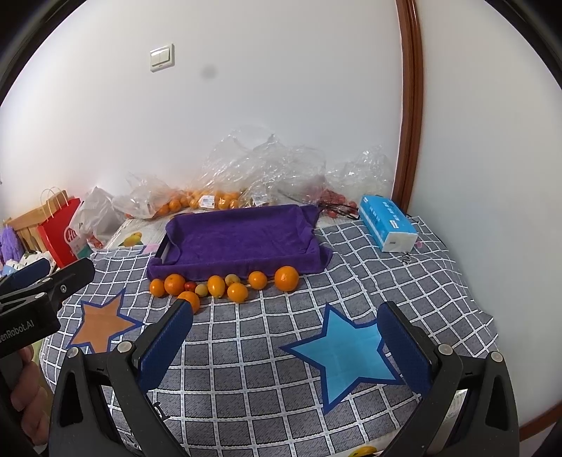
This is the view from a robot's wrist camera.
Would you say the blue star at (x=346, y=359) sits under 40 cm away from the camera? (yes/no)
yes
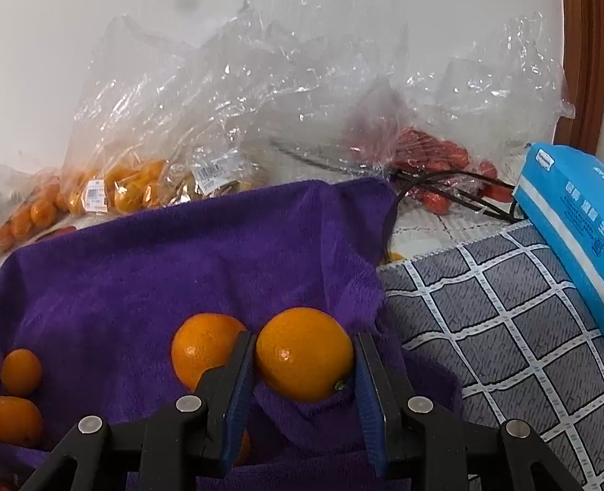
Would you say the grey checked cloth at (x=541, y=376) sits under 6.7 cm away from the camera? (yes/no)
no
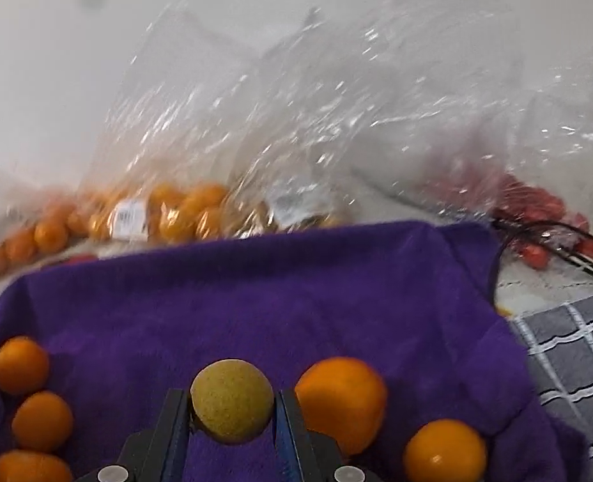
Would you say the spot at pixel (x=153, y=466) sits under 10 cm away from the camera? (yes/no)
yes
